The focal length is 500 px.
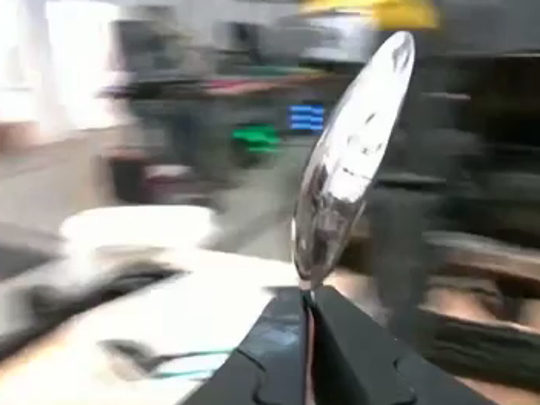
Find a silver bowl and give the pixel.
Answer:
[351,153]

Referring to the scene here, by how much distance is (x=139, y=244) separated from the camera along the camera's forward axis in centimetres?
153.7

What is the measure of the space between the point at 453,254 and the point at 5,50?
16.831 ft

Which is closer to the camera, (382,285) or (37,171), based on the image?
(382,285)

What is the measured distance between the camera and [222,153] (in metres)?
4.279

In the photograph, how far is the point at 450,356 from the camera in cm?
44.9

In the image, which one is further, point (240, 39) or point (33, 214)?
point (240, 39)

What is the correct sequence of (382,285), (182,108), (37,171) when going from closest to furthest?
(382,285) → (182,108) → (37,171)

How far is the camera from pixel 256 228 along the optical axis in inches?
128.43

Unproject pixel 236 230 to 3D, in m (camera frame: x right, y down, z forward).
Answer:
(-0.223, 0.183, 3.242)

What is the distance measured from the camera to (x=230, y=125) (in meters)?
4.487

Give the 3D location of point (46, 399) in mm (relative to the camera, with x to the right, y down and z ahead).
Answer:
(-203, 179, 436)

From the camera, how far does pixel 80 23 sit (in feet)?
15.609

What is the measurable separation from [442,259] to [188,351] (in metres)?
0.347

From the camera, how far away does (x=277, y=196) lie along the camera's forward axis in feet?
12.888

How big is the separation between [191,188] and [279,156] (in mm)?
1243

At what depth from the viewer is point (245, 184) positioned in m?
4.331

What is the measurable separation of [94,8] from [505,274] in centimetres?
523.5
